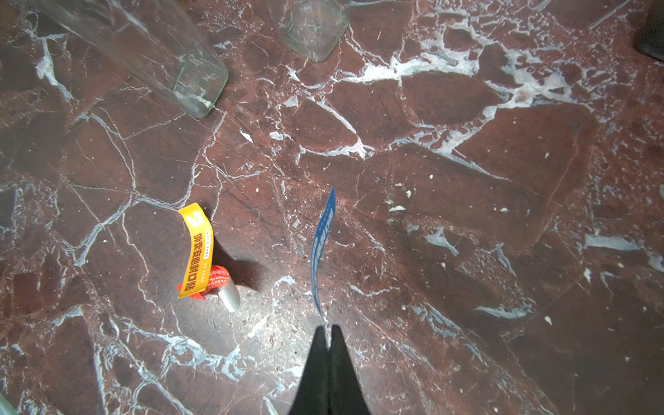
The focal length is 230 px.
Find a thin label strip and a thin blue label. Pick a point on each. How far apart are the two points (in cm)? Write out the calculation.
Thin label strip: pixel (197, 274), depth ≈ 18.0 cm
Thin blue label: pixel (330, 208), depth ≈ 19.1 cm
Difference in the image plane ≈ 11.4 cm
Depth difference = 19.1 − 18.0 = 1.1 cm
Straight-line distance = √(difference in the image plane² + depth difference²) = √(11.4² + 1.1²) = 11.5 cm
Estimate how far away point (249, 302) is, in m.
0.191
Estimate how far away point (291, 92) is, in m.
0.211
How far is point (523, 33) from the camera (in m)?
0.192
